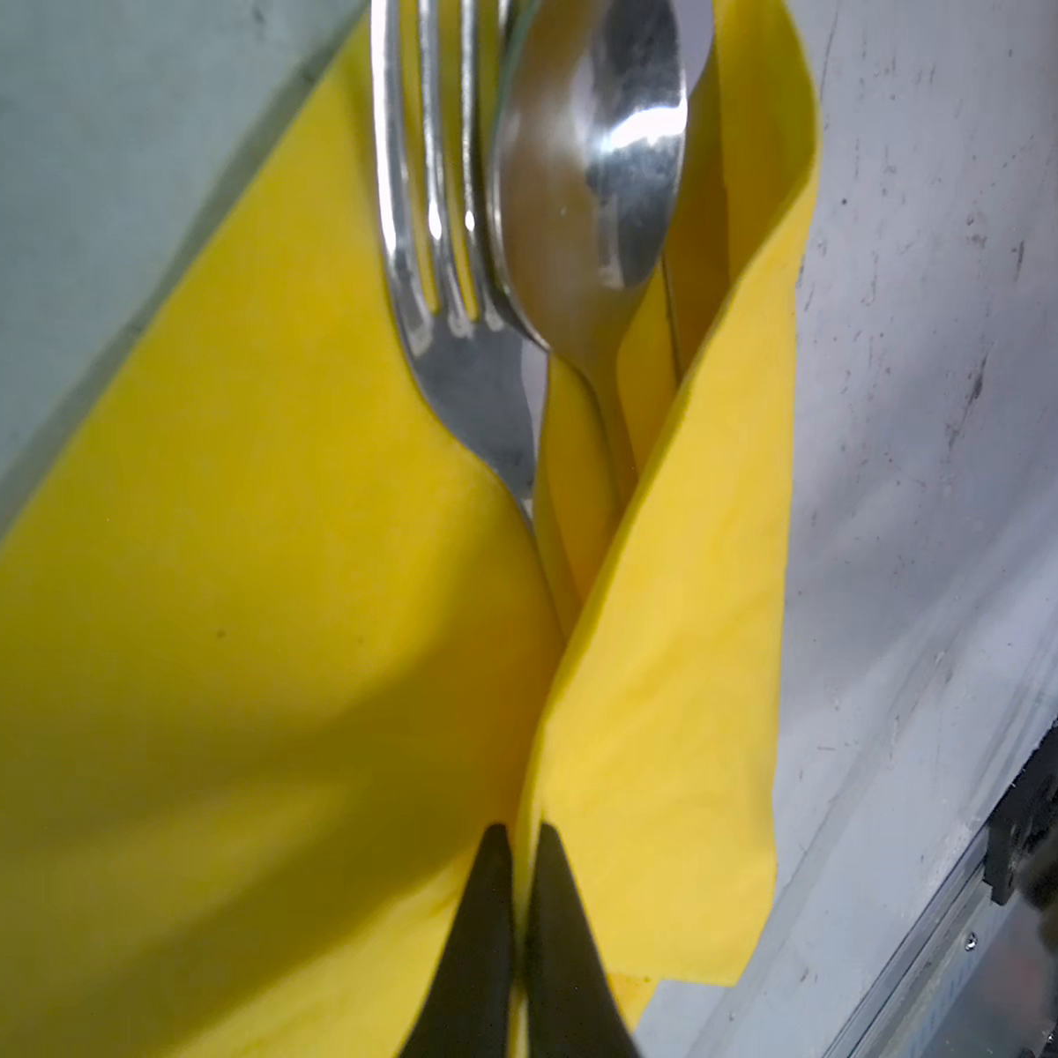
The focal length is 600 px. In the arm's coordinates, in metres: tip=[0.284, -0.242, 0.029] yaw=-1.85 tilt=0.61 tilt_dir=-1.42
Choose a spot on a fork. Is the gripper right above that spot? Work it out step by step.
Fork: at (456, 274)
Spot straight below the gripper: (480, 814)
Offset right in the picture: about -0.006 m
Offset up in the picture: about 0.083 m
Picture right, in the arm's axes = (cos(yaw), sin(yaw)) = (cos(-1.85), sin(-1.85)) = (-0.276, -0.961)
Picture up, in the arm's axes = (-sin(yaw), cos(yaw)) = (0.961, -0.276)
Move = offset right * picture right + offset up * picture up = -0.006 * (-0.276, -0.961) + 0.083 * (0.961, -0.276) = (0.081, -0.017) m
New position = tip + move = (0.284, -0.242) + (0.081, -0.017) = (0.365, -0.259) m
Distance to move = sqrt(0.081^2 + (-0.017)^2) = 0.083 m
Lined up (within 0.02 m)? 0.083 >= 0.02, so no
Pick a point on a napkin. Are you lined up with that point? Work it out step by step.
Napkin: at (244, 686)
Spot straight below the gripper: (480, 814)
Offset right in the picture: about -0.036 m
Offset up in the picture: about 0.033 m
Picture right, in the arm's axes = (cos(yaw), sin(yaw)) = (cos(-1.85), sin(-1.85)) = (-0.276, -0.961)
Picture up, in the arm's axes = (-sin(yaw), cos(yaw)) = (0.961, -0.276)
Move = offset right * picture right + offset up * picture up = -0.036 * (-0.276, -0.961) + 0.033 * (0.961, -0.276) = (0.042, 0.025) m
New position = tip + move = (0.284, -0.242) + (0.042, 0.025) = (0.326, -0.217) m
Distance to move = sqrt(0.042^2 + 0.025^2) = 0.049 m
Lined up (within 0.02 m)? 0.049 >= 0.02, so no
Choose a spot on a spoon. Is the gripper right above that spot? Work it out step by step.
Spoon: at (592, 166)
Spot straight below the gripper: (480, 814)
Offset right in the picture: about 0.010 m
Offset up in the picture: about 0.095 m
Picture right, in the arm's axes = (cos(yaw), sin(yaw)) = (cos(-1.85), sin(-1.85)) = (-0.276, -0.961)
Picture up, in the arm's axes = (-sin(yaw), cos(yaw)) = (0.961, -0.276)
Move = offset right * picture right + offset up * picture up = 0.010 * (-0.276, -0.961) + 0.095 * (0.961, -0.276) = (0.089, -0.036) m
New position = tip + move = (0.284, -0.242) + (0.089, -0.036) = (0.373, -0.278) m
Distance to move = sqrt(0.089^2 + (-0.036)^2) = 0.096 m
Lined up (within 0.02 m)? 0.096 >= 0.02, so no
